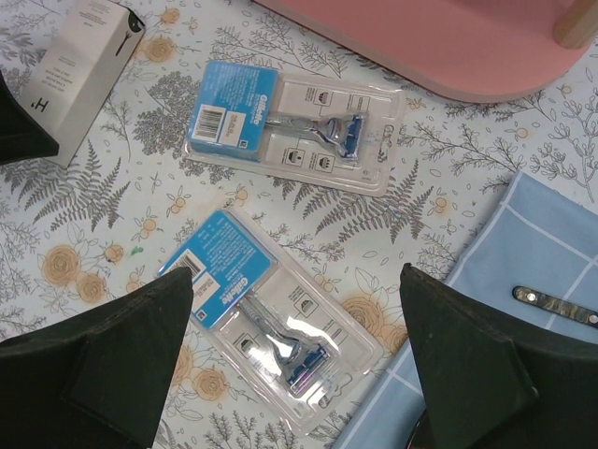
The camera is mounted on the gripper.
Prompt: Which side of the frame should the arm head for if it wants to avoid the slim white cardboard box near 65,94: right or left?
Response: Right.

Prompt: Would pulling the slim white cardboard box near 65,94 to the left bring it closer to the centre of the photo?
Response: No.

